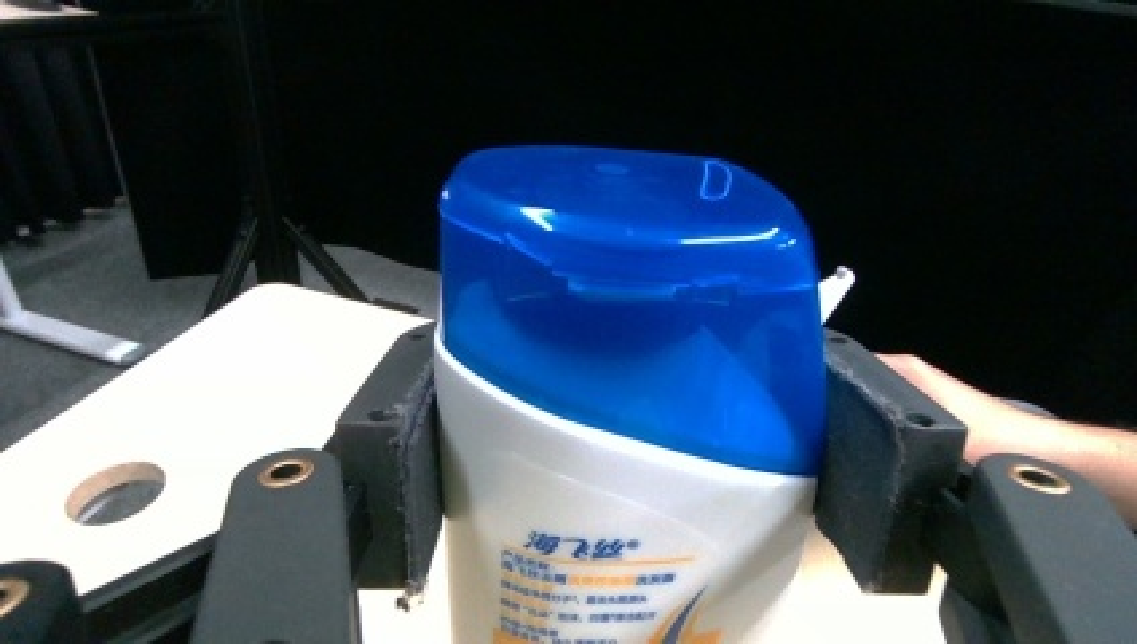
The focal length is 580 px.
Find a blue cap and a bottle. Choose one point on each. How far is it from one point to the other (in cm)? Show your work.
Blue cap: pixel (628, 269), depth ≈ 6.5 cm
Bottle: pixel (628, 363), depth ≈ 6.8 cm
Difference across the image ≈ 1.1 cm
Depth difference = 6.8 - 6.5 = 0.3 cm
Distance = sqrt(difference across the image^2 + depth difference^2) = sqrt(1.1^2 + 0.3^2) = 1.1 cm
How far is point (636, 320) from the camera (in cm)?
6.6
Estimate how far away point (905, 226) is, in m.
0.889
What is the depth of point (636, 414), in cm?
7.0
